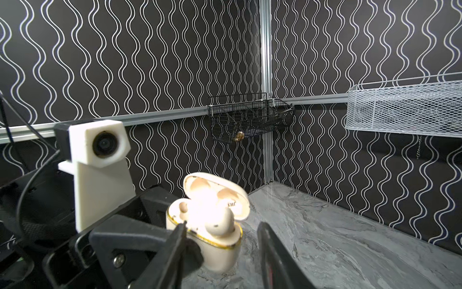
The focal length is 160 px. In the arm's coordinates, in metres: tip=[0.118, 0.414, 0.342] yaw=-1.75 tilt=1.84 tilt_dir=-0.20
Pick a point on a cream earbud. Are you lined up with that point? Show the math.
Cream earbud: at (220, 221)
Where the gripper would land, going straight down: (220, 232)
Offset right in the image ≈ 0.000 m
Offset up in the image ≈ -0.002 m
Image right, in the arm's axes = (cos(yaw), sin(yaw)) = (cos(-1.75), sin(-1.75)) = (-0.178, -0.984)
Image up, in the arm's axes = (-sin(yaw), cos(yaw)) = (0.984, -0.178)
Move = offset right · image right + offset up · image up = 0.000 · (-0.178, -0.984) + (-0.002) · (0.984, -0.178) = (-0.002, 0.000) m
New position = tip + move = (0.118, 0.414) + (-0.002, 0.000) = (0.116, 0.414) m
Length of the move = √((-0.002)² + 0.000²) = 0.002 m
Lined up (within 0.02 m)? 0.002 < 0.02, so yes
